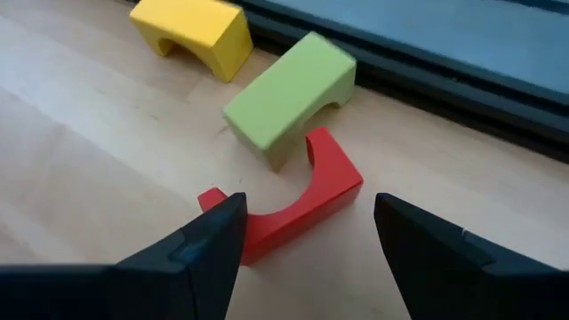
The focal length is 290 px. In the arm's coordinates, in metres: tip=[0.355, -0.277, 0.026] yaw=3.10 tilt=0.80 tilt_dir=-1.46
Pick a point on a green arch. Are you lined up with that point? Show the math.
Green arch: pixel (289, 93)
Where the gripper would land if lowered straight down: (311, 207)
Offset right in the picture ≈ -0.007 m
Offset up in the picture ≈ 0.051 m
Picture right, in the arm's axes = (cos(yaw), sin(yaw)) = (cos(3.10), sin(3.10)) = (-0.999, 0.042)
Picture up, in the arm's axes = (-sin(yaw), cos(yaw)) = (-0.042, -0.999)
Move = offset right × picture right + offset up × picture up = -0.007 × (-0.999, 0.042) + 0.051 × (-0.042, -0.999) = (0.005, -0.051) m
Target = tip + move = (0.355, -0.277) + (0.005, -0.051) = (0.360, -0.328) m
Distance to move = √(0.005² + (-0.051)²) = 0.051 m
Lined up (within 0.02 m)? 0.051 ≥ 0.02, so no
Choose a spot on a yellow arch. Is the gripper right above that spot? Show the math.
Yellow arch: pixel (192, 32)
Where the gripper would land if lowered straight down: (311, 207)
Offset right in the picture ≈ -0.057 m
Offset up in the picture ≈ 0.092 m
Picture right, in the arm's axes = (cos(yaw), sin(yaw)) = (cos(3.10), sin(3.10)) = (-0.999, 0.042)
Picture up, in the arm's axes = (-sin(yaw), cos(yaw)) = (-0.042, -0.999)
Move = offset right × picture right + offset up × picture up = -0.057 × (-0.999, 0.042) + 0.092 × (-0.042, -0.999) = (0.053, -0.094) m
Target = tip + move = (0.355, -0.277) + (0.053, -0.094) = (0.408, -0.371) m
Distance to move = √(0.053² + (-0.094)²) = 0.108 m
Lined up (within 0.02 m)? 0.108 ≥ 0.02, so no
